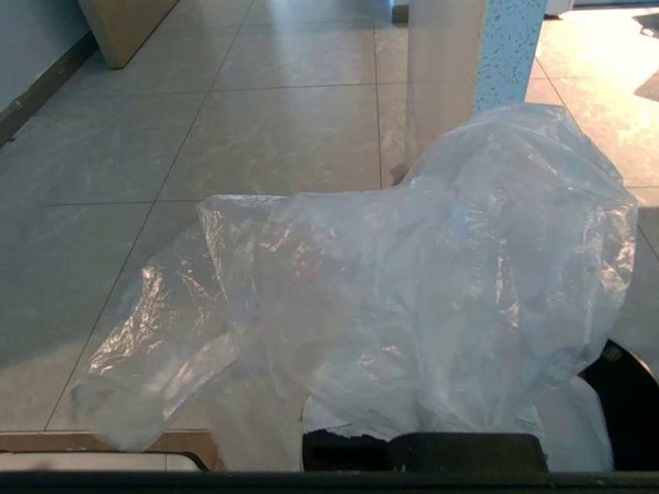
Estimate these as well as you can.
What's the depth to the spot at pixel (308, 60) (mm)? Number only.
1760

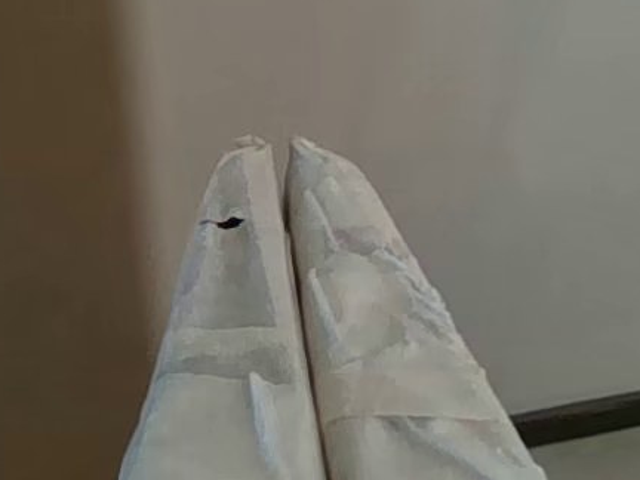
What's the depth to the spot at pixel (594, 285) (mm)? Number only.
770

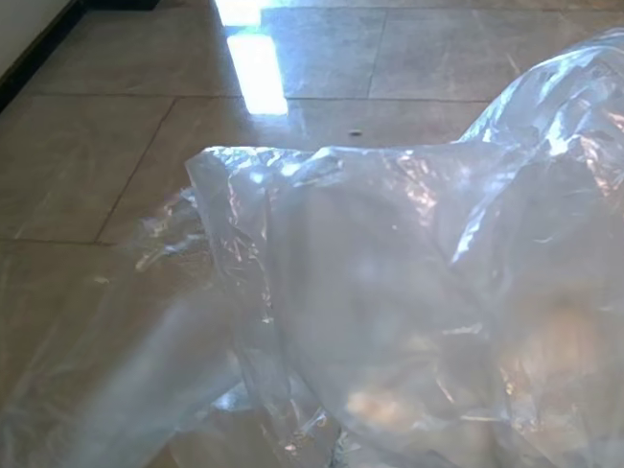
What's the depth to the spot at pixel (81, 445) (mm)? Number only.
853

